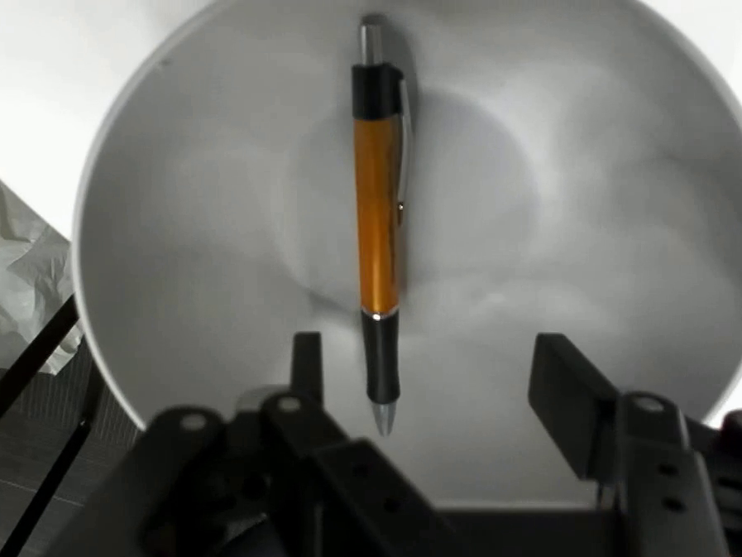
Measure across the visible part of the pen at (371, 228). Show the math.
True span ≈ 1.4 cm
Endpoints: (356, 229), (399, 228)
Span in the image = sqrt((399 - 356)^2 + (229 - 228)^2) = 43 px
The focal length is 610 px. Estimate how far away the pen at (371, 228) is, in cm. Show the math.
Depth = focal length * true span / span in the image = 610 * 1.4 / 43 = 19.9 cm
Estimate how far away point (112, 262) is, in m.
0.159
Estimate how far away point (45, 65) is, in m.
0.193
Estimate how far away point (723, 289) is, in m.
0.154
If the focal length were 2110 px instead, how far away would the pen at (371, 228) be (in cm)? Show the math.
Depth = focal length * true span / span in the image = 2110 * 1.4 / 43 = 68.7 cm
